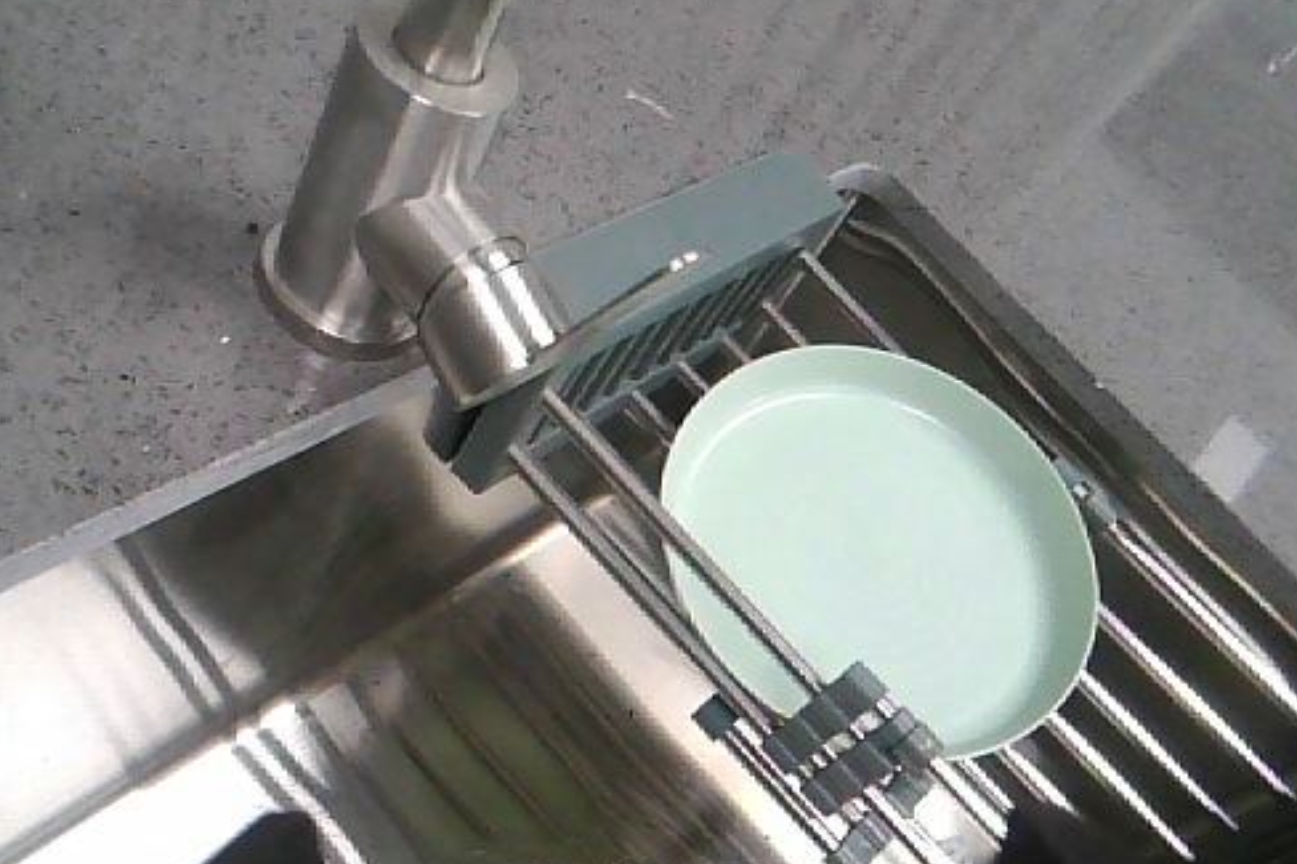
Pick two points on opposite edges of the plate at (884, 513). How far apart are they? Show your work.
True size ≈ 18.5 cm
Opposite edges: (745, 364), (1058, 700)
Size in the image = √((1058 - 745)² + (700 - 364)²) = 459 px
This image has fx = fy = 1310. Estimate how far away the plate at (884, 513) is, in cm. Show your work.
Distance = focal length × true size / size in the image = 1310 × 18.5 / 459 = 52.8 cm
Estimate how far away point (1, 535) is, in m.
0.33
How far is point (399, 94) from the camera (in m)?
0.34
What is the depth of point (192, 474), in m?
0.36
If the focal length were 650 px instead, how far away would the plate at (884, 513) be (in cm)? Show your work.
Distance = focal length × true size / size in the image = 650 × 18.5 / 459 = 26.2 cm
